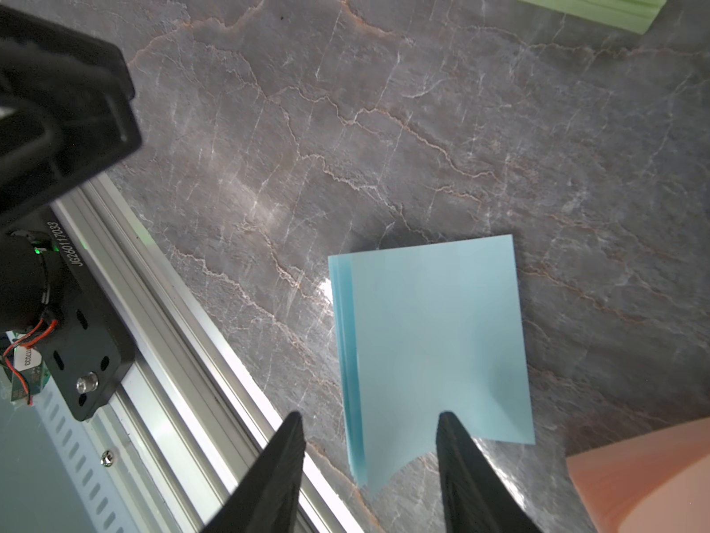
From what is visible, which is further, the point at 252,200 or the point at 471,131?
the point at 252,200

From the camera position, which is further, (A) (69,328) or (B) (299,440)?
(A) (69,328)

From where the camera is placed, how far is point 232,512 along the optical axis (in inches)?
2.46

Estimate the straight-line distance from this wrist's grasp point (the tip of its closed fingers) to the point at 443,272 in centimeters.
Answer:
7.0

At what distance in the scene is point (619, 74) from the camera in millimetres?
111

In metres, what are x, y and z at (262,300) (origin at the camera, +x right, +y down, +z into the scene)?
(-0.053, 0.018, 0.177)

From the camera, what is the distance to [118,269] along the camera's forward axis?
216mm

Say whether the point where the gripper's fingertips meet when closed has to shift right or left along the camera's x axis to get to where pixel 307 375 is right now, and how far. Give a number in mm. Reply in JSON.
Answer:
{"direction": "left", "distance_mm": 30}

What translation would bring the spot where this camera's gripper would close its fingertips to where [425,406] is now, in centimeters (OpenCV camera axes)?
(2.8, 1.1, 4.1)

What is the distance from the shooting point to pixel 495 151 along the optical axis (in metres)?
0.129

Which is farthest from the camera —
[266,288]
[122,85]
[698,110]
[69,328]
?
[69,328]

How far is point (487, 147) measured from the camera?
0.426ft

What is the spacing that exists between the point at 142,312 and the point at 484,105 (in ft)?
0.763

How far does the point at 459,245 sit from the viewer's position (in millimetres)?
133

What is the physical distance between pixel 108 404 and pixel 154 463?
0.053 metres

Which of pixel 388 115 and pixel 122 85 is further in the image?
pixel 388 115

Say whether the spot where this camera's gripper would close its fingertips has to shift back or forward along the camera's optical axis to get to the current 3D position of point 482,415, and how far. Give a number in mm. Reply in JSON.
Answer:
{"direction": "forward", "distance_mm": 35}

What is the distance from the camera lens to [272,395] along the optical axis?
175 mm

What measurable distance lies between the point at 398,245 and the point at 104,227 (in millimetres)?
220

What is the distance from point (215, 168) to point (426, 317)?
0.153 meters

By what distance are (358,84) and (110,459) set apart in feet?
0.907

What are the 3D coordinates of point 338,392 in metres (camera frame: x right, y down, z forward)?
(-0.008, 0.062, 0.159)

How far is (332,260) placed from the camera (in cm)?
13.7

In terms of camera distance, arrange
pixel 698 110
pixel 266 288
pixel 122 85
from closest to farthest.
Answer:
1. pixel 122 85
2. pixel 698 110
3. pixel 266 288

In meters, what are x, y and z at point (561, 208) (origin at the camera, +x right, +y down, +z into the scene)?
(0.085, -0.022, 0.120)

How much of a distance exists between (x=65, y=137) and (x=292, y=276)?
109 millimetres

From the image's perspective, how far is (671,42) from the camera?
4.13 inches
